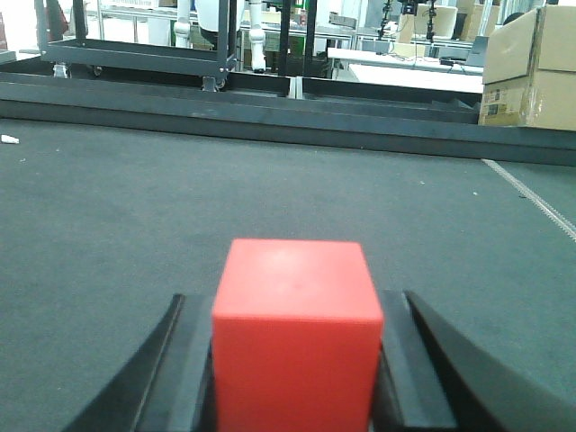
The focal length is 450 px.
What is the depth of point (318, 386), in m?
0.089
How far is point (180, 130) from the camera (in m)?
1.013
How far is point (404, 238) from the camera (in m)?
0.657
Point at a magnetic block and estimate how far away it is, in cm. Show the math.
Location: (299, 319)
Edge pixels: (212, 335), (381, 335)
Apparent size = 381 − 212 = 169 px
Actual size ≈ 3.2 cm
Depth = focal length × actual size ÷ apparent size = 450 × 3.2 ÷ 169 = 8.5 cm
